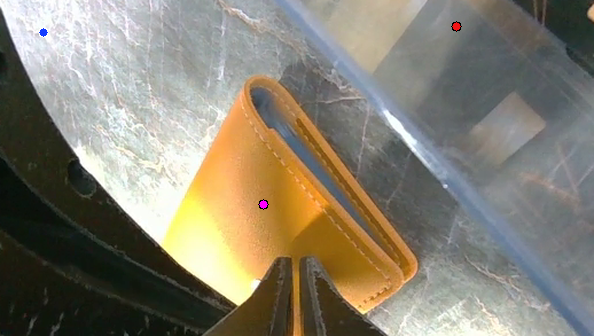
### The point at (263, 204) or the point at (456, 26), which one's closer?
The point at (456, 26)

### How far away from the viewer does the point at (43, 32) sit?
11.0 in

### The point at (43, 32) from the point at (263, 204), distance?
7.8 in

